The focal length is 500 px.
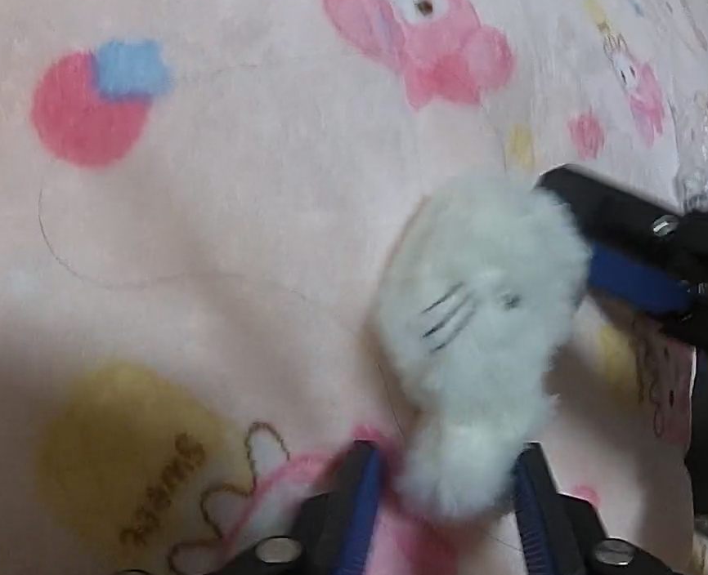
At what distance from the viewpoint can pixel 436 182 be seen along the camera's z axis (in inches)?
5.15

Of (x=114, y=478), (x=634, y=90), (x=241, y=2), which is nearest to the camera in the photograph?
(x=114, y=478)

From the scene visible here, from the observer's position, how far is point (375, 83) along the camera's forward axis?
124mm

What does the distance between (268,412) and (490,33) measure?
148mm

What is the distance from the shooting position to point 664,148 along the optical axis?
0.260 m

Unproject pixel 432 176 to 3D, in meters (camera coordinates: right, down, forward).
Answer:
(0.020, -0.030, 0.130)

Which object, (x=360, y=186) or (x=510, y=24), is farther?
(x=510, y=24)

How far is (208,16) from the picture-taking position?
0.098 m

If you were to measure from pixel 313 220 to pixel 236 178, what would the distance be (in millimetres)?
19

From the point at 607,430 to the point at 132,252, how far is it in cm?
15.9

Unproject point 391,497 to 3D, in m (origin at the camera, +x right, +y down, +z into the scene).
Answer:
(0.007, 0.045, 0.101)

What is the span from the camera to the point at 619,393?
0.548 ft

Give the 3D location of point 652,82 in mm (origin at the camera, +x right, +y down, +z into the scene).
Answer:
(192, -143, 273)

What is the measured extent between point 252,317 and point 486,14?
0.141 meters

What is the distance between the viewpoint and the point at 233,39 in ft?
0.331

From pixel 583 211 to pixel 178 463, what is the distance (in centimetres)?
11.3

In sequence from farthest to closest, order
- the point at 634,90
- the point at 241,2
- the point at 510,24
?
the point at 634,90, the point at 510,24, the point at 241,2

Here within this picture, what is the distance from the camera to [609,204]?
0.119m

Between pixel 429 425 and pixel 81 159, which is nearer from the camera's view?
pixel 81 159

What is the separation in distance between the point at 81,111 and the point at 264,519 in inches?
3.31

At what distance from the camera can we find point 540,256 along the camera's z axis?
11.4 cm

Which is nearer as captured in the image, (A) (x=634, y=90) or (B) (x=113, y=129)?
(B) (x=113, y=129)

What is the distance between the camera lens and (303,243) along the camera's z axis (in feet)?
0.341
